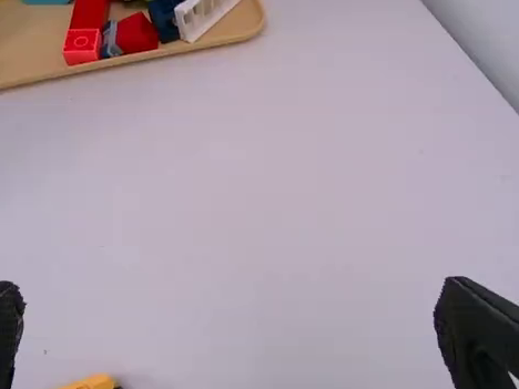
gripper needs to avoid the tan tray at [14, 45] — move left or right?
A: left B: right
B: right
Does 68 cm of forward motion overshoot the tan tray at [14, 45], in terms of where the gripper's fingertips end up?
A: Yes B: No
A: Yes
